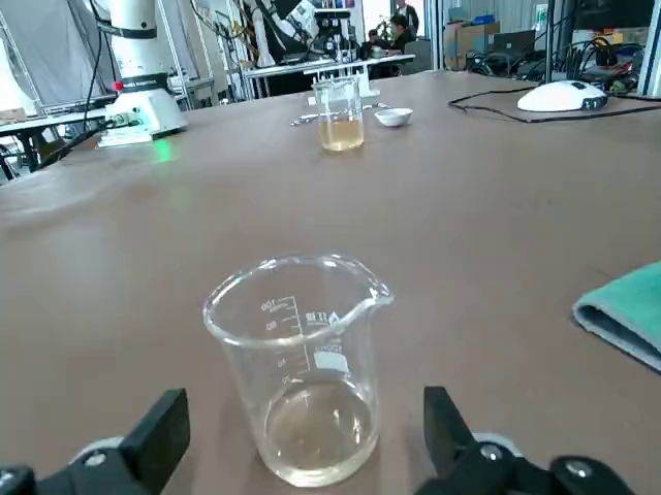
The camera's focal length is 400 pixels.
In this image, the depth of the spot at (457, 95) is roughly 0.99 meters.
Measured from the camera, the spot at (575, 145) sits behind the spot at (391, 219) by 0.12 meters.
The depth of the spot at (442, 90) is 1.12 meters.
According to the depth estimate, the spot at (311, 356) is 0.17 meters from the camera.
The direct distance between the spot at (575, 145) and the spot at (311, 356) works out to 0.48 meters.
